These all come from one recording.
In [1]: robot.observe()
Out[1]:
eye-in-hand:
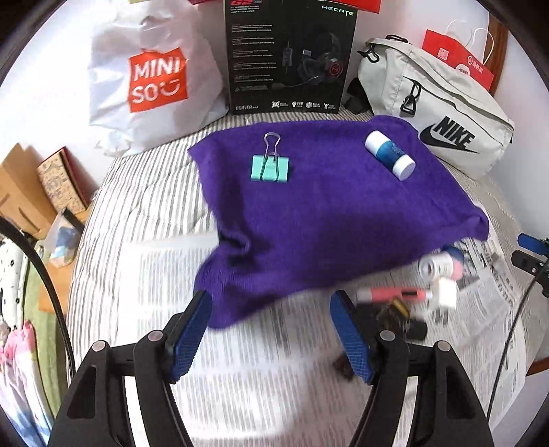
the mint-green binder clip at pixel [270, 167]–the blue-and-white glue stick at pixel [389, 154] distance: 162 mm
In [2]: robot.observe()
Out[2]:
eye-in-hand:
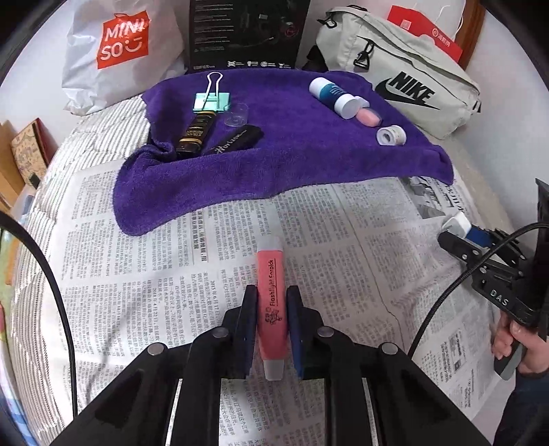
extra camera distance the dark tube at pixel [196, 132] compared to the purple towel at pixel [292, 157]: 29 mm
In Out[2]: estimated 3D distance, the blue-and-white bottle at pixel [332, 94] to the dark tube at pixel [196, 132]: 187 mm
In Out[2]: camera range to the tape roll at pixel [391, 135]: 205 mm
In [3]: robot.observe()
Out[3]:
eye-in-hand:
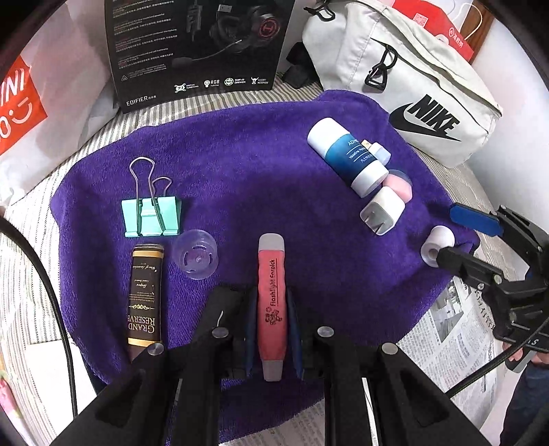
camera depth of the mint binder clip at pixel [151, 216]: 123 mm
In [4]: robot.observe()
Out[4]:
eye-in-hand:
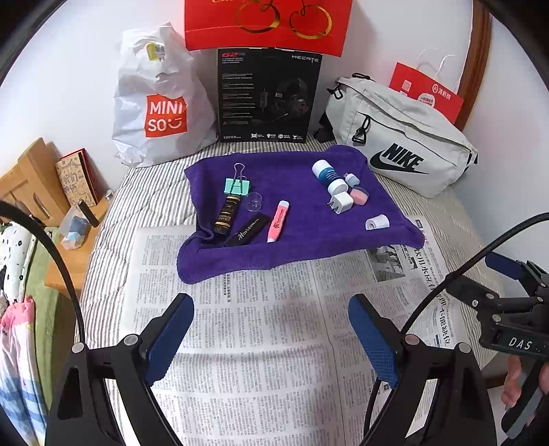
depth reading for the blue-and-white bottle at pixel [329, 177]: 354 mm
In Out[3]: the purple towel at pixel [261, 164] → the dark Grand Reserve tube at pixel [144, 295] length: 134 mm
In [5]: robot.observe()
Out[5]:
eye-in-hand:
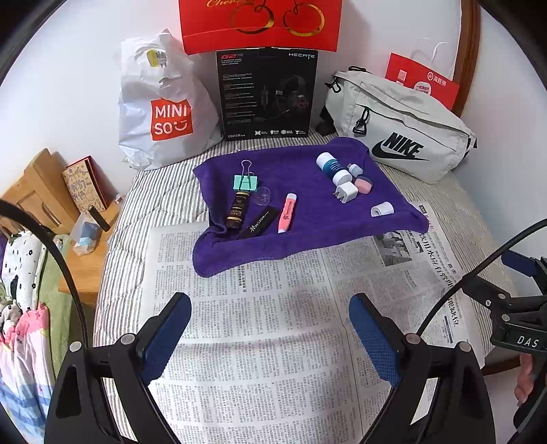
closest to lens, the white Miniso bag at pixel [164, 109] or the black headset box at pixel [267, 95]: the white Miniso bag
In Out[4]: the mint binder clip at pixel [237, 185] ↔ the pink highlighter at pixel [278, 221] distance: 102 mm
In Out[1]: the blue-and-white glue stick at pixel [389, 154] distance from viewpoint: 233 mm
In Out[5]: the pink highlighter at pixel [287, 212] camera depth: 324 mm
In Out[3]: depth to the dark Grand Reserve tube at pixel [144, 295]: 106 mm
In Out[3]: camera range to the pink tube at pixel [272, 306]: 110 mm
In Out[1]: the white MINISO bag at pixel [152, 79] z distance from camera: 178 mm
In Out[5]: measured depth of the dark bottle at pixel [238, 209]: 329 mm
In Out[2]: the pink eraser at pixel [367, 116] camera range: 234 mm
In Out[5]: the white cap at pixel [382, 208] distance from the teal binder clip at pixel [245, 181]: 241 mm
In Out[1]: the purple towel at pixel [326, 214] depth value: 215 mm
